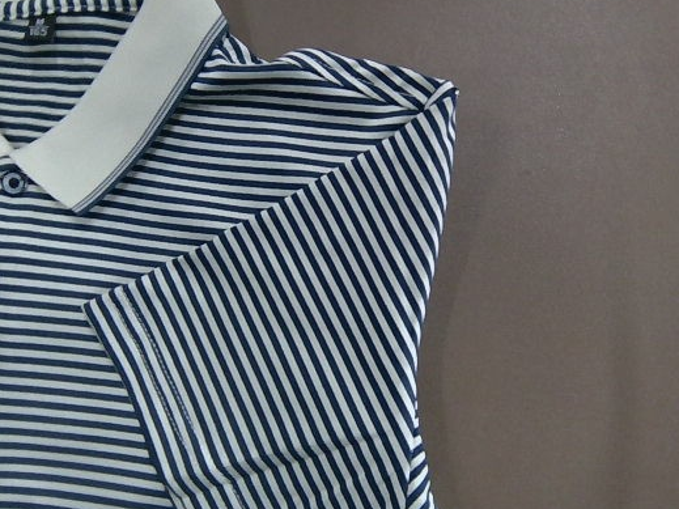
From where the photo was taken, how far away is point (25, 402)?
27.6 cm

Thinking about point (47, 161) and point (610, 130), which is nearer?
point (610, 130)

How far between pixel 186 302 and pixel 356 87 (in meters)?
0.124

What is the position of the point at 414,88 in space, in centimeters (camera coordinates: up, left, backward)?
(7.4, -3.3, -27.0)

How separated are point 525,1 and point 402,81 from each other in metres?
0.070

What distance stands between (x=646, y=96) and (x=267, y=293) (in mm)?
189

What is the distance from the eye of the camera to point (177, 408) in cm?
26.6

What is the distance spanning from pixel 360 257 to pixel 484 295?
0.057m

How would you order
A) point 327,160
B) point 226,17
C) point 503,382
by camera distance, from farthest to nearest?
point 226,17 → point 327,160 → point 503,382

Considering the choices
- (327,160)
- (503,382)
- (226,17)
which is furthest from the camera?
(226,17)

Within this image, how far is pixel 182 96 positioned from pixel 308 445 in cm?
16.6

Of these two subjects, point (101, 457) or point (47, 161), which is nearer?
point (101, 457)

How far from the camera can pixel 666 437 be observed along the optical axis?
243 mm

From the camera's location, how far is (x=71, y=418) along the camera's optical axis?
0.273 metres

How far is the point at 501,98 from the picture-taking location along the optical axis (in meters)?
0.273

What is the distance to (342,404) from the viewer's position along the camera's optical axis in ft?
0.831

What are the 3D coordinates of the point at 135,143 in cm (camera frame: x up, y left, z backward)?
(5.2, 9.5, -28.4)

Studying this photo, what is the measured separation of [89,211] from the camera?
287mm

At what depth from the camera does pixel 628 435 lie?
24.5 centimetres

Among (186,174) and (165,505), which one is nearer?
(165,505)

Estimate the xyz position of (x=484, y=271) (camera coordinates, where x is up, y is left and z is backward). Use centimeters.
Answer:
(-0.7, -6.4, -26.3)

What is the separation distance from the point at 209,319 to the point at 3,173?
12.3 cm

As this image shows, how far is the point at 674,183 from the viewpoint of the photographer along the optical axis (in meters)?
0.257
